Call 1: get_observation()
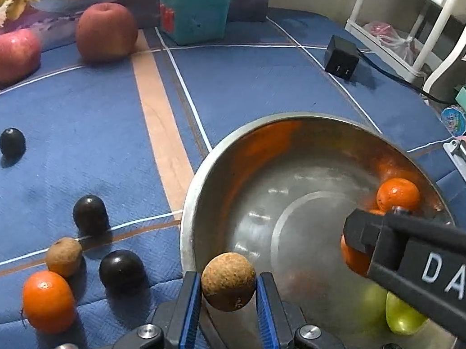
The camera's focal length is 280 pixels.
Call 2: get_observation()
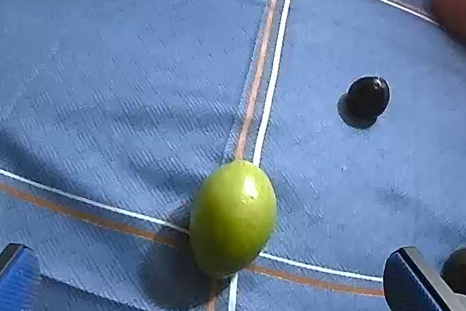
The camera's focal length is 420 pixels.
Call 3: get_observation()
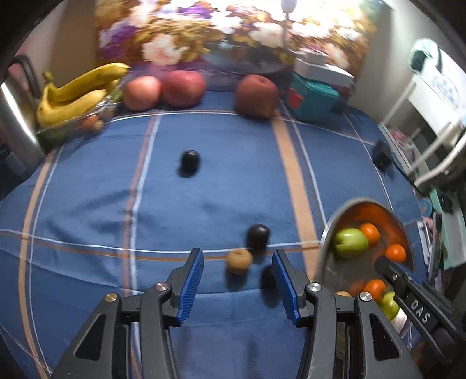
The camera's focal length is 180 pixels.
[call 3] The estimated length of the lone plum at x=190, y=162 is 3.5 centimetres.
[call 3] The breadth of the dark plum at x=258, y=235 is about 2.2 centimetres.
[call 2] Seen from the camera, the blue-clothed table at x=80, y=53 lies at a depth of 23.7 centimetres.
